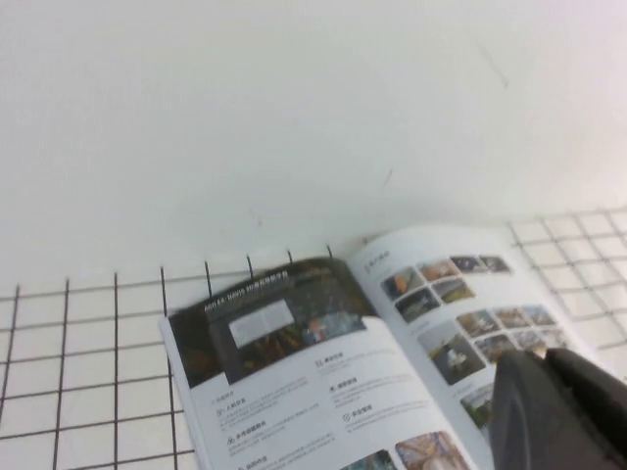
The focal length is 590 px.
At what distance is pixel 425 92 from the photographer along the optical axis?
597 millimetres

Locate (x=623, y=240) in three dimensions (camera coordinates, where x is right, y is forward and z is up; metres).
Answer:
(0.397, 0.755, 0.002)

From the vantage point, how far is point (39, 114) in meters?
0.507

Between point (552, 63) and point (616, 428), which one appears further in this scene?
point (552, 63)

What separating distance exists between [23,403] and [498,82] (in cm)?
54.9

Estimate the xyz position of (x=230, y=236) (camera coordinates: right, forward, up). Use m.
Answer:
(-0.088, 0.654, 0.006)

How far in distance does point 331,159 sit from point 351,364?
21.6 centimetres

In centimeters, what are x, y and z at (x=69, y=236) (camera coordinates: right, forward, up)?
(-24.2, 59.8, 0.6)

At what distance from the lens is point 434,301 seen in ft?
1.978

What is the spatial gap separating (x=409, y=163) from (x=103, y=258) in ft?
1.135

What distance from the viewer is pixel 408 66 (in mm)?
572

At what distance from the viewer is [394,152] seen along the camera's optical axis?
637 mm

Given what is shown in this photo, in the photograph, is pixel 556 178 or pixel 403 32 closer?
pixel 403 32

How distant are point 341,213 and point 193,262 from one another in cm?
17.7

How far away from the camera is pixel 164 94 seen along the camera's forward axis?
0.524 metres

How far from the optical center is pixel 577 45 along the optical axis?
1.986ft

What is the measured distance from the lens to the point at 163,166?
1.874 feet

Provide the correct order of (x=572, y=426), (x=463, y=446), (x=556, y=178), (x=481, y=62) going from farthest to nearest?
(x=556, y=178), (x=481, y=62), (x=463, y=446), (x=572, y=426)

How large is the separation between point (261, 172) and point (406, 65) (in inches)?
6.98

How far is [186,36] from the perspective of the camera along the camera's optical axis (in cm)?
49.5

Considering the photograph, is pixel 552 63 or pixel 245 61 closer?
pixel 245 61

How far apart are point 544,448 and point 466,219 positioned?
69.1 cm

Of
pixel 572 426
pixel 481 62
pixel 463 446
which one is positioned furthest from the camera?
pixel 481 62
